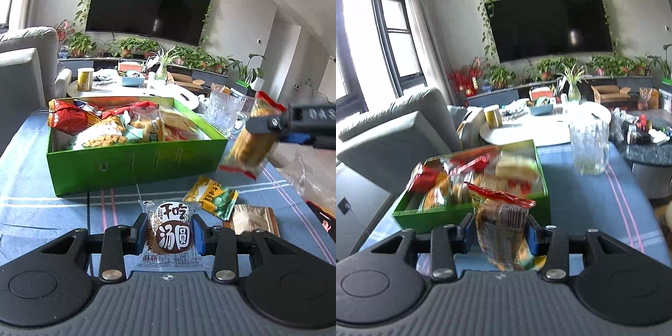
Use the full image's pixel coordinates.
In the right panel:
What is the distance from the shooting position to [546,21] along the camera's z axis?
1856 mm

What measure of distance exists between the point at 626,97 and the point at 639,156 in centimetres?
158.5

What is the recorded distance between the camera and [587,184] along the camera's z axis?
0.34 metres

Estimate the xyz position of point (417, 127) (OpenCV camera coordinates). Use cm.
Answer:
(-28.1, -13.3, 57.0)

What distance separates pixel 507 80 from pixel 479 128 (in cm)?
146.1

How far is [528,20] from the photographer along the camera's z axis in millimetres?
1883

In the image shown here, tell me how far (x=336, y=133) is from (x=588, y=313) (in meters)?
1.51

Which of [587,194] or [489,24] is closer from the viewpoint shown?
[587,194]

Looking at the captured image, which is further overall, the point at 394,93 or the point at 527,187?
the point at 394,93

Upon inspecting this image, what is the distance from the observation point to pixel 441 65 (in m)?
2.11

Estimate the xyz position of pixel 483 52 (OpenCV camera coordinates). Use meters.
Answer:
(-0.261, -1.506, 2.170)

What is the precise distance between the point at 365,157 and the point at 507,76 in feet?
6.47

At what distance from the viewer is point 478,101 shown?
2.35m

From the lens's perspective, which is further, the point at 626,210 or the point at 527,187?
the point at 527,187

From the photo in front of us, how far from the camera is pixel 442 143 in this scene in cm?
72.8

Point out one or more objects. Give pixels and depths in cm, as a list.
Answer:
- red-topped biscuit pack (501, 219): 11.3 cm

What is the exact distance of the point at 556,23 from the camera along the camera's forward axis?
1.86 metres

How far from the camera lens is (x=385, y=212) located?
4.111ft
